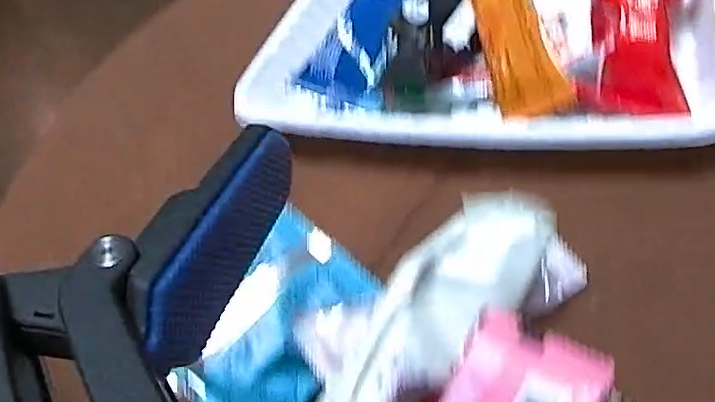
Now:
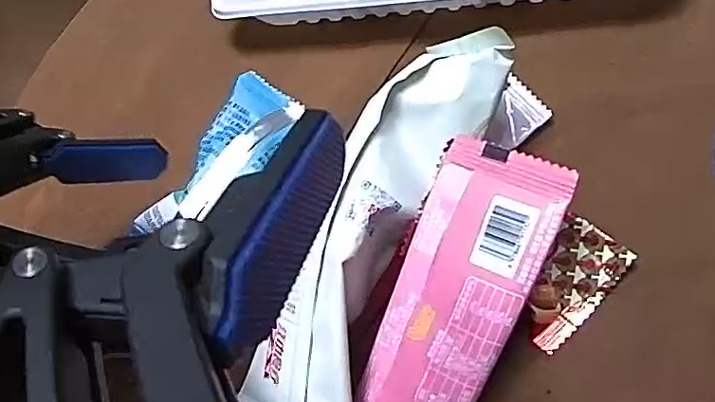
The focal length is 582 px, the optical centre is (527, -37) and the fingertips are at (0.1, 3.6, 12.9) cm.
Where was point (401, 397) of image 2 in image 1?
out of view
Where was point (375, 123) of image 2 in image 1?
[409, 290]
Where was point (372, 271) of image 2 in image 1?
out of view
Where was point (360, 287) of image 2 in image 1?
out of view
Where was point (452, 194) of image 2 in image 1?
[484, 374]
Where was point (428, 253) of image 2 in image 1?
out of view
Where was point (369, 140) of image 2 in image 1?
[401, 307]
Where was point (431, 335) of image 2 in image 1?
out of view
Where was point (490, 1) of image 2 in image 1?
[528, 147]
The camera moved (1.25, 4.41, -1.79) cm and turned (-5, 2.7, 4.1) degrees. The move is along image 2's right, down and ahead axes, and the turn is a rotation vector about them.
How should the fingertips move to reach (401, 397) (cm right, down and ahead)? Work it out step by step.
Same point in image 1: out of view, so can't triangulate
Estimated depth ≈ 14.1 cm
Right of the camera ≈ -3.9 cm
Down from the camera ≈ 13.5 cm
From the fingertips = (right, down, depth) − fingertips = (-3.9, 13.5, 14.1) − (0.1, 3.6, 12.9) = (-4.0, 9.9, 1.2) cm
Is that point where the fingertips would close? no
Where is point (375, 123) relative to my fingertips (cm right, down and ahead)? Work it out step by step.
Same point in image 1: (409, 290)
Lens distortion: too large to triangulate
Estimated depth ≈ 20.1 cm
Right of the camera ≈ -5.5 cm
Down from the camera ≈ 5.8 cm
From the fingertips = (right, down, depth) − fingertips = (-5.5, 5.8, 20.1) − (0.1, 3.6, 12.9) = (-5.6, 2.2, 7.2) cm
Is that point where the fingertips would close? no
